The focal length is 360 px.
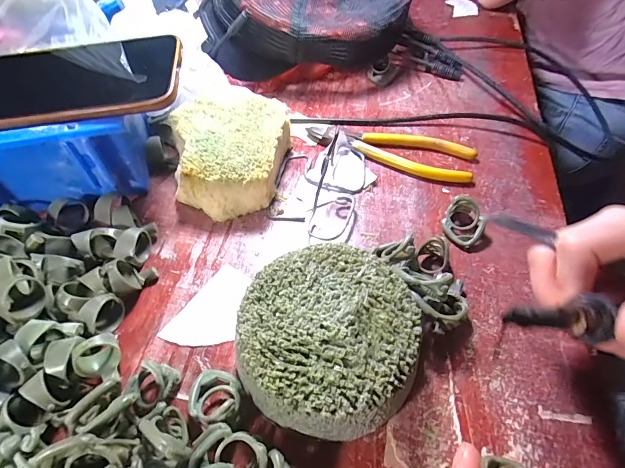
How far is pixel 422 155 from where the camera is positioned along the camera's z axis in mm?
343

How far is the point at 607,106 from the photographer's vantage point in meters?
0.560

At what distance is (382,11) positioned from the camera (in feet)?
1.166

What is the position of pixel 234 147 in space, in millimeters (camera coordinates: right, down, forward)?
(-62, -69, 288)

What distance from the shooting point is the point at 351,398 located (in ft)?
0.579

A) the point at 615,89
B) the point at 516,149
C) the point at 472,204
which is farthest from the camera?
the point at 615,89

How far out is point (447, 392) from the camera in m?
0.216

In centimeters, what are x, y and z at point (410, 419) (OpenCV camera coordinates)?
(5.6, 10.6, 20.8)

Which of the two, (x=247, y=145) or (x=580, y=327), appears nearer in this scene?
(x=580, y=327)

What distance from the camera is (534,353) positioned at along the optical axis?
9.01 inches

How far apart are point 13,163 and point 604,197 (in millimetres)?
1936

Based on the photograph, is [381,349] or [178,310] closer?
[381,349]

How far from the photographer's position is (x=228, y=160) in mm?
279

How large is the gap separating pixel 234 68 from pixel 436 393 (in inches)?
14.16

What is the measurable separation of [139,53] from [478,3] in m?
0.477

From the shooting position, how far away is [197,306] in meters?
0.250

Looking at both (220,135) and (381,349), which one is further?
(220,135)

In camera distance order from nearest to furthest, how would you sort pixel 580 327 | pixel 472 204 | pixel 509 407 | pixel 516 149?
pixel 580 327 < pixel 509 407 < pixel 472 204 < pixel 516 149

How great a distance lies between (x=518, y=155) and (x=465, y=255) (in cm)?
13.5

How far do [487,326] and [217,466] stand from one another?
18.1cm

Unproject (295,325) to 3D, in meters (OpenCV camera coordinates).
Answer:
(-0.009, 0.049, 0.195)

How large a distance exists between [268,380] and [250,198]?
0.149 meters

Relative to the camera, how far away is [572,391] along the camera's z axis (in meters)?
0.215
